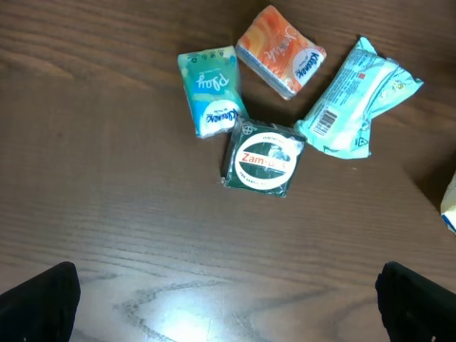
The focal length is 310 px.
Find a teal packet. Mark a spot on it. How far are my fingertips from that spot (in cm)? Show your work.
Where the fingertips would meet: pixel (223, 280), depth ≈ 9.5 cm
Teal packet: pixel (372, 85), depth ≈ 28.9 cm
Forward = object depth − fingertip depth = 28.9 − 9.5 = 19.4 cm
Right of the fingertips ≈ 13.9 cm
Down from the fingertips ≈ -11.5 cm
Total distance = √(forward² + right² + down²) = √(19.4² + 13.9² + (-11.5)²) = 26.5 cm
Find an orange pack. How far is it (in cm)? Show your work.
Location: (284, 57)
Opposite edges: (250, 28), (309, 78)
Span in pixels = √((309 − 250)² + (78 − 28)²) = 77 px
Actual span ≈ 7.2 cm
Distance = focal length × actual span ÷ span in pixels = 310 × 7.2 ÷ 77 = 29.0 cm
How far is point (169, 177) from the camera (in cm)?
30.3
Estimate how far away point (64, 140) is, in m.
0.290
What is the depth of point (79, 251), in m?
0.292
